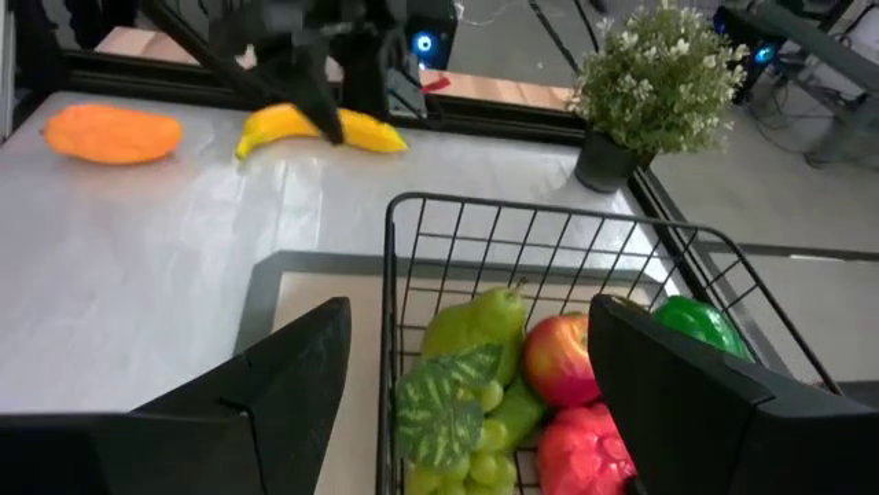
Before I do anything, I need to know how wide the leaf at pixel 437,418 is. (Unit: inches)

About 2.0 in.

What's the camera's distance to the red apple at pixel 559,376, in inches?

About 11.5 in.

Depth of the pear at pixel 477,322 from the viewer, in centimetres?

About 30.8 cm.

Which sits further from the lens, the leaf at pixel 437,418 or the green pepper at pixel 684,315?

The green pepper.

